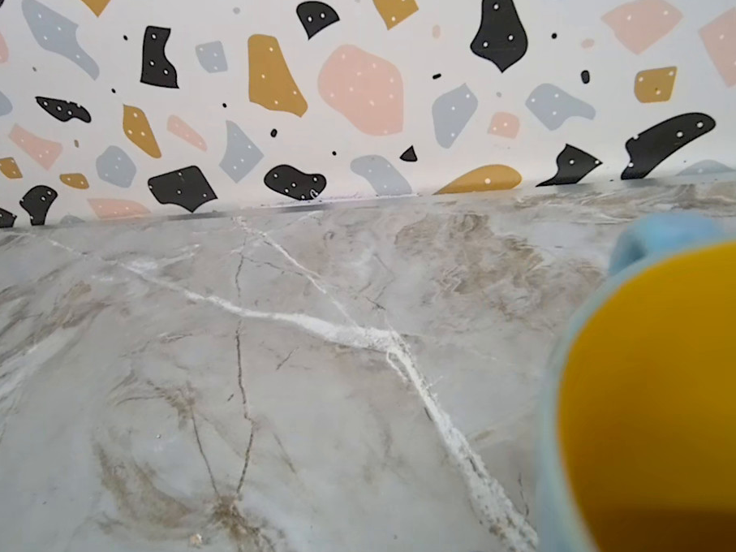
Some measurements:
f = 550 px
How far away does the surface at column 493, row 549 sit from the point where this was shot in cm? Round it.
Somewhere near 18 centimeters.
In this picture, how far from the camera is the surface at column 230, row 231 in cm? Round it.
38 centimeters from the camera.
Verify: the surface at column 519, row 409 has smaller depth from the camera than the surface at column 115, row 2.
yes
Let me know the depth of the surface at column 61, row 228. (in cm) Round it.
44 centimeters or so.
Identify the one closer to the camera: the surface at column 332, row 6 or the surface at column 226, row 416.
The surface at column 226, row 416 sits closer.
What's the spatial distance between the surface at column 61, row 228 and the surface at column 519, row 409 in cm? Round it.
Approximately 39 centimeters.
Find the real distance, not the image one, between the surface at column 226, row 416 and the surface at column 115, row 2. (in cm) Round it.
It's about 27 centimeters.
